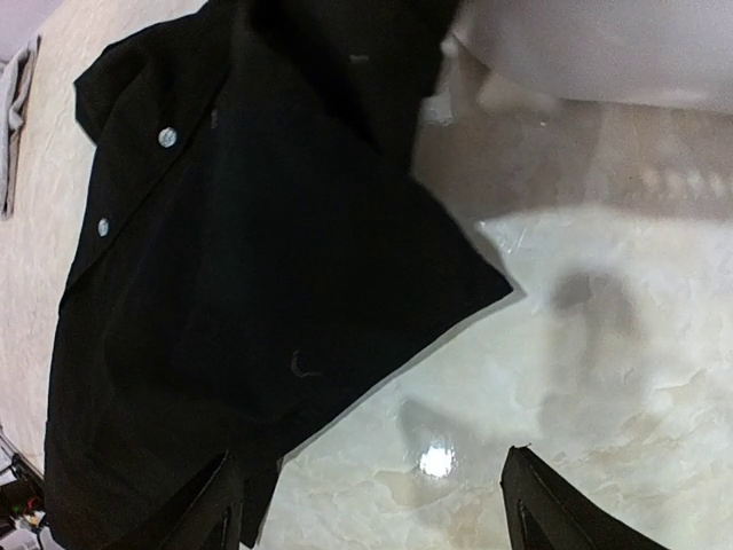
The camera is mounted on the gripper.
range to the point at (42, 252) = 334 mm
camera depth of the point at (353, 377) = 171 mm
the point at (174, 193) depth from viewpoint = 210 mm
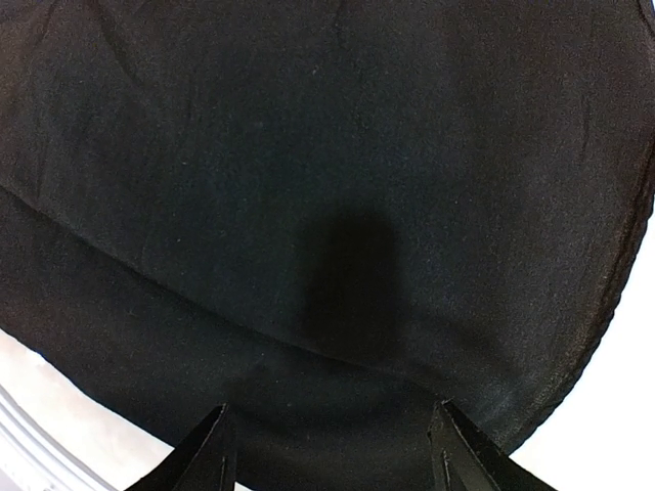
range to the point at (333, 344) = 140 mm
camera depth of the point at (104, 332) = 149 mm
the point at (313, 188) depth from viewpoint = 135 mm
